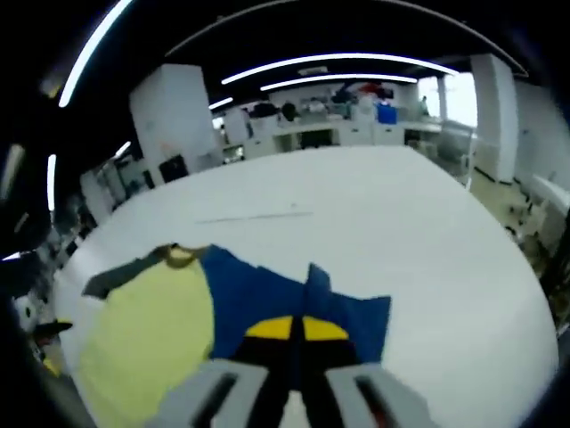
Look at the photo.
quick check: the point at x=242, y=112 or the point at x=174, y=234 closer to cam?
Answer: the point at x=174, y=234
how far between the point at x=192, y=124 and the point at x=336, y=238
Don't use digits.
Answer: three hundred eight centimetres
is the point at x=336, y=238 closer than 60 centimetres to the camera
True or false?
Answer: true
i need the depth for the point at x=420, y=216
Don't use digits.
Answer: thirty centimetres
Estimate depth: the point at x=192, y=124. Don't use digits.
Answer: two hundred twenty-nine centimetres
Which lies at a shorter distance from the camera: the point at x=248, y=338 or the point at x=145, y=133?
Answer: the point at x=248, y=338
